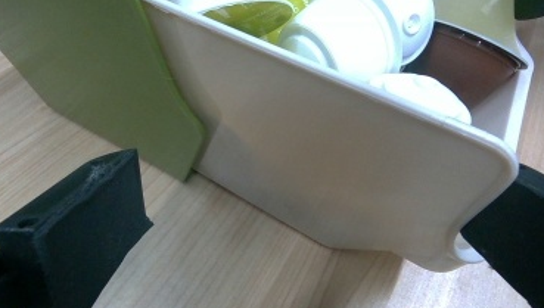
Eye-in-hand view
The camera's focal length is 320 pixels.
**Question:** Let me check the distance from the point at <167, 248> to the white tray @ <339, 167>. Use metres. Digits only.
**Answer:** 0.115

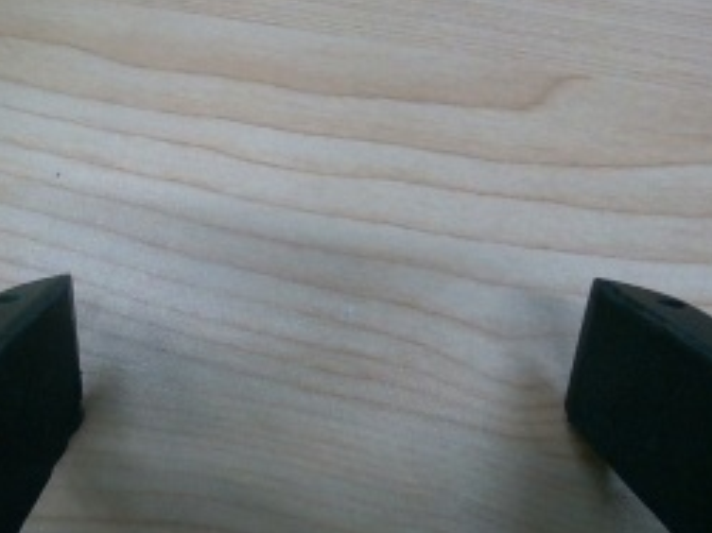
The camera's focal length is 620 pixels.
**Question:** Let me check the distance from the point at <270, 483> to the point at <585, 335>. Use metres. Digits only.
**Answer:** 0.051

